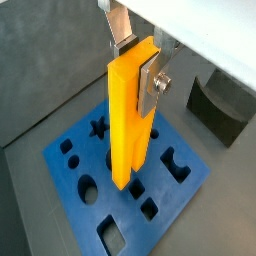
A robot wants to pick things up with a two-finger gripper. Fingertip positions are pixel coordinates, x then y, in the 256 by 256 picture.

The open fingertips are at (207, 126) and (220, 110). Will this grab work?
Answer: Yes

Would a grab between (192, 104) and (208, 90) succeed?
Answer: Yes

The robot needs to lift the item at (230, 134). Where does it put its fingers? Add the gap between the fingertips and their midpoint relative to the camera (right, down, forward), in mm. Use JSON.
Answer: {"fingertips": [[181, 92], [218, 102]], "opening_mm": 80, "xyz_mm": [170, -54, 355]}

